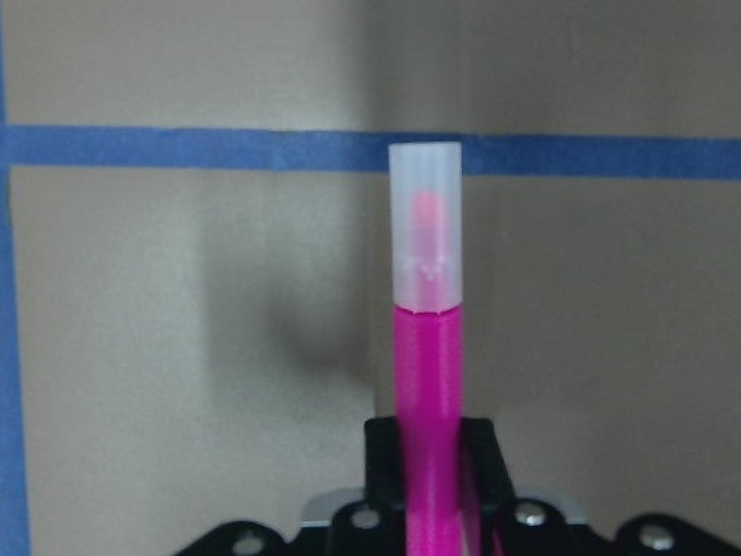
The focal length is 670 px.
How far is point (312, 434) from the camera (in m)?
0.19
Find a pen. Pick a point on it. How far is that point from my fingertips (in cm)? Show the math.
Where the fingertips would meet: at (428, 460), depth ≈ 16.0 cm
Pen: at (425, 169), depth ≈ 14.6 cm
Forward = object depth - fingertip depth = 14.6 - 16.0 = -1.4 cm
Right of the fingertips ≈ -0.2 cm
Down from the fingertips ≈ -6.9 cm
Distance = sqrt(forward^2 + right^2 + down^2) = sqrt((-1.4)^2 + (-0.2)^2 + (-6.9)^2) = 7.0 cm
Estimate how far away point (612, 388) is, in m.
0.18
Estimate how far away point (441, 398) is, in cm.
14.5
